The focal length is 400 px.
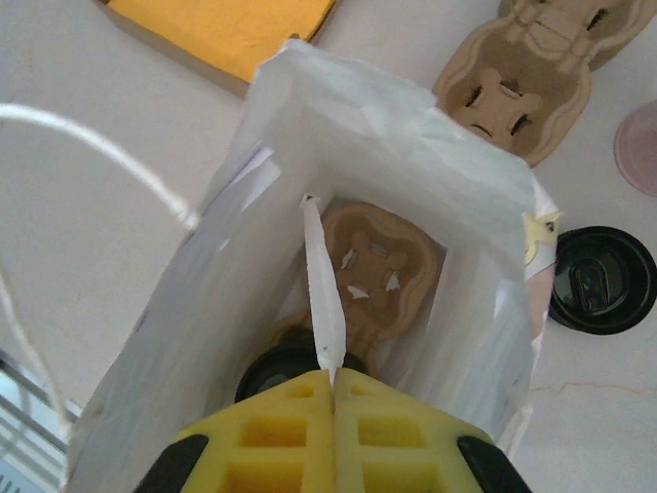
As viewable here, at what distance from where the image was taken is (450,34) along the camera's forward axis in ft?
1.309

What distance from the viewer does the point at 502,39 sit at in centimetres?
32.0

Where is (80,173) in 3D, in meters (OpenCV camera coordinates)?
(-0.261, -0.078, 0.425)

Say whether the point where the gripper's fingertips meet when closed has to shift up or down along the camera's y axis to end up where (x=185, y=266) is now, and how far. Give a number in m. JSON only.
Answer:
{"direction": "up", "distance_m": 0.026}

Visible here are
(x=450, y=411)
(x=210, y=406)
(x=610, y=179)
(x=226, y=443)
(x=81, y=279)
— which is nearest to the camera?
(x=226, y=443)

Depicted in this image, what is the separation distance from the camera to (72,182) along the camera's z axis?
0.425 metres

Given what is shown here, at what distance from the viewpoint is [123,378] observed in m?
0.144

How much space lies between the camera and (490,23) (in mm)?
314

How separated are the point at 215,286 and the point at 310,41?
0.300 meters

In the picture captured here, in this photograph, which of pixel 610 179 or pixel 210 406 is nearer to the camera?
pixel 210 406

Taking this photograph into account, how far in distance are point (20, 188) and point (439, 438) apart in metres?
0.514

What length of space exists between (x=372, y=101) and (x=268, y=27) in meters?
0.305

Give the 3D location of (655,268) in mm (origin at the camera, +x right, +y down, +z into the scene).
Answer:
(269, 18, 326)

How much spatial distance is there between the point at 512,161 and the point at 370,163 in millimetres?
88

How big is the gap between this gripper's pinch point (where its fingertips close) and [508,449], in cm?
6.6

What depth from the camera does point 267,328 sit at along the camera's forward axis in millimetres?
376

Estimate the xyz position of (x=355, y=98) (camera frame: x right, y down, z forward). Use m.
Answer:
(0.011, -0.054, 0.148)

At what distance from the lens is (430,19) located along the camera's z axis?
15.81 inches

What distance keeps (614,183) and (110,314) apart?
51.0cm

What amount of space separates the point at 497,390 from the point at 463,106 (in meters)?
0.284

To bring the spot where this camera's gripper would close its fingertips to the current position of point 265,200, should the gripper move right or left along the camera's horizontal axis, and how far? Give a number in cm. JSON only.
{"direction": "left", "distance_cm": 3.2}

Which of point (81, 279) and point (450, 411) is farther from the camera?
point (81, 279)

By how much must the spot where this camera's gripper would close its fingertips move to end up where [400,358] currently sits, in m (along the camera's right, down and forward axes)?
(0.069, 0.072, 0.285)

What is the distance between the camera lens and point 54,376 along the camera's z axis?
0.412 meters

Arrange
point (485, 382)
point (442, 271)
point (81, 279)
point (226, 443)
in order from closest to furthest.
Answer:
point (226, 443)
point (485, 382)
point (442, 271)
point (81, 279)

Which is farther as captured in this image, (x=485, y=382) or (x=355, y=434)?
(x=485, y=382)

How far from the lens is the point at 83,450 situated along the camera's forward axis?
135 mm
